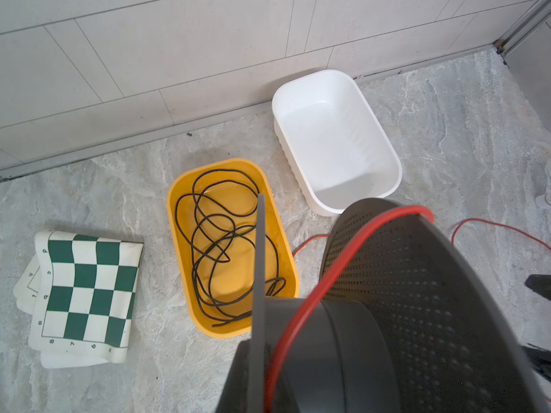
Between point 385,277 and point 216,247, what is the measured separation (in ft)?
1.06

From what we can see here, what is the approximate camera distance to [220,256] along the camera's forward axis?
1.277 feet

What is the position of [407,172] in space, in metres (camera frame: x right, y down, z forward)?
(0.254, -0.060, 0.486)

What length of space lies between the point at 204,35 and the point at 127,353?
47.7 centimetres

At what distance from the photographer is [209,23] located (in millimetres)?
341

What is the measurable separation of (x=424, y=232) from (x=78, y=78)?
469mm

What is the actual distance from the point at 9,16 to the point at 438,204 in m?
0.68

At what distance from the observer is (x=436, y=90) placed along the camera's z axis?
1.815 feet

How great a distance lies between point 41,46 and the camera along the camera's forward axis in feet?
0.92

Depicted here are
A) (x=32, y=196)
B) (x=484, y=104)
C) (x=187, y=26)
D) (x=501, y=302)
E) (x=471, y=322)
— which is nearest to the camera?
(x=471, y=322)

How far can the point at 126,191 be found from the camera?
0.41 meters

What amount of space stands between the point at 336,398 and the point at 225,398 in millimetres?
58

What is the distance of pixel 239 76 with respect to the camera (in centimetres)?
44.2

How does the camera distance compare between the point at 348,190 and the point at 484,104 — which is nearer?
the point at 348,190

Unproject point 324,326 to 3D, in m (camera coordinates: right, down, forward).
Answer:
(0.022, 0.054, 0.110)

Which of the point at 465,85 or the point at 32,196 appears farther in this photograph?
the point at 465,85

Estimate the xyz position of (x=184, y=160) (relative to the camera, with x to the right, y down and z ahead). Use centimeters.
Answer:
(-18.1, -8.3, 43.8)

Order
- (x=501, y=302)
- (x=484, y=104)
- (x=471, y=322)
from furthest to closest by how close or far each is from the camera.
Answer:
(x=484, y=104), (x=501, y=302), (x=471, y=322)

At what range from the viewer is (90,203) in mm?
393

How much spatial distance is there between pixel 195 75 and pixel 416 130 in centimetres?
44.8

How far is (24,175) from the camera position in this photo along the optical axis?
15.86 inches

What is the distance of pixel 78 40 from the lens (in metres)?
0.29

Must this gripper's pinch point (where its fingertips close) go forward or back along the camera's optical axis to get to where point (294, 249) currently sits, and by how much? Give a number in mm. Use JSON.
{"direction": "forward", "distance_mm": 324}

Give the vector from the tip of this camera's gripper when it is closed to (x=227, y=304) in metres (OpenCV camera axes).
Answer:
(-0.066, 0.086, 0.255)

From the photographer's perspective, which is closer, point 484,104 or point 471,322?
point 471,322

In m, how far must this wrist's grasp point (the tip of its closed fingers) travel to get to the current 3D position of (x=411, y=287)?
0.07

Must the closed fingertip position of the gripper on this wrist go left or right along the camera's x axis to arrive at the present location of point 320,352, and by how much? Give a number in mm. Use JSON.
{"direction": "right", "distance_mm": 30}
